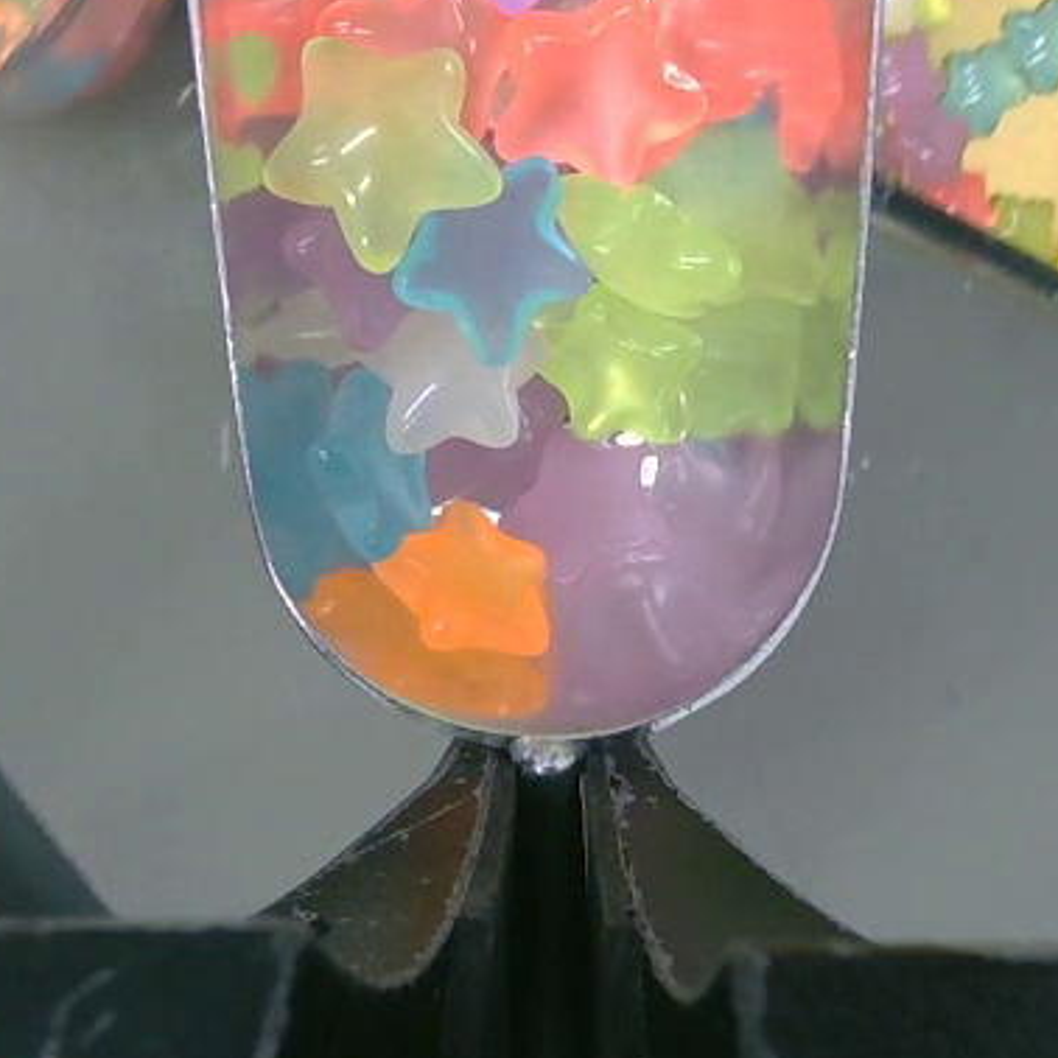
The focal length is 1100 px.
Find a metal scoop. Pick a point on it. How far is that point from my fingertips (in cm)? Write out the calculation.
Where the fingertips would meet: pixel (560, 721), depth ≈ 14.9 cm
Metal scoop: pixel (541, 135), depth ≈ 9.7 cm
Ahead = object depth − fingertip depth = 9.7 − 14.9 = -5.2 cm
Right of the fingertips ≈ 0.0 cm
Down from the fingertips ≈ -5.9 cm
Straight-line distance = √(ahead² + right² + down²) = √((-5.2)² + 0.0² + (-5.9)²) = 7.9 cm
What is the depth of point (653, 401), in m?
0.105
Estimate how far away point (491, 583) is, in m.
0.107
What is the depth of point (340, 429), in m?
0.104
